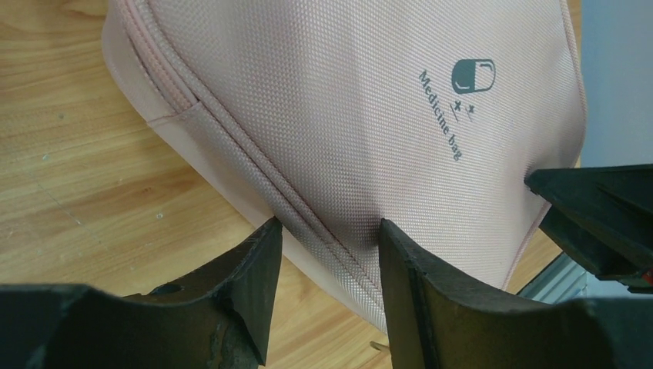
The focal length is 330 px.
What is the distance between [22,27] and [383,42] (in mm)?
155

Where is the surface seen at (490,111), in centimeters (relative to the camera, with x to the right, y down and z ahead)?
(8.8, -4.3, 18.4)

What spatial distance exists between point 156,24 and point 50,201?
0.355 feet

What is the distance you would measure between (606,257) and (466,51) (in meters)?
0.187

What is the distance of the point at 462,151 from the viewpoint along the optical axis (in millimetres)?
174

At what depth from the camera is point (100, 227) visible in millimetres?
168

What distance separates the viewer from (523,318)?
4.3 centimetres

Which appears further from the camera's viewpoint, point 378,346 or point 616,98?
point 616,98

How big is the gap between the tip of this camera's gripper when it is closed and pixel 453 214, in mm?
71

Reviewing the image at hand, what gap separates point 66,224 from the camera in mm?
160

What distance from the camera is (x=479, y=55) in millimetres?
172

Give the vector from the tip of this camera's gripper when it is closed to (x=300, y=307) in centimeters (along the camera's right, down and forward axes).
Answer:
(-2.2, 7.0, 9.3)

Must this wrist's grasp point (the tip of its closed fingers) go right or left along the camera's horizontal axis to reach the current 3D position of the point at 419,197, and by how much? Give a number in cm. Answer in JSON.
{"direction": "right", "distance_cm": 4.3}

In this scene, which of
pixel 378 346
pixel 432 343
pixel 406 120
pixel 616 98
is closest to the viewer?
pixel 432 343

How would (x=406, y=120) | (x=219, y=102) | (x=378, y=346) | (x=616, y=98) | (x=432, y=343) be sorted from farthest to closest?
1. (x=616, y=98)
2. (x=378, y=346)
3. (x=406, y=120)
4. (x=219, y=102)
5. (x=432, y=343)

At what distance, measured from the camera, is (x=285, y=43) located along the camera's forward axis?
11.5 cm

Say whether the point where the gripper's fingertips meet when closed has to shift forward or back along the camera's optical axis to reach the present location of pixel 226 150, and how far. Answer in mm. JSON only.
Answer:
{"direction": "back", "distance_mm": 32}

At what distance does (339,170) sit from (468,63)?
0.093 m

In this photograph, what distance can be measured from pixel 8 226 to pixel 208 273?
0.130 m

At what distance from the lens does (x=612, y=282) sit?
54.6 centimetres

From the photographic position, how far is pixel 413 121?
0.152m

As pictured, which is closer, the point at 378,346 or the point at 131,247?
the point at 131,247

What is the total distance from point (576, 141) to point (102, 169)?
1.042 feet

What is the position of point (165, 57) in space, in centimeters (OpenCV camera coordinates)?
(-5.4, -4.3, 10.7)

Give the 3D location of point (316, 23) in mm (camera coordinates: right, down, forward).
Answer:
(-6, -59, 118)

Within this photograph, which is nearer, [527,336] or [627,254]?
[527,336]

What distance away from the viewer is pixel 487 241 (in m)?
0.196
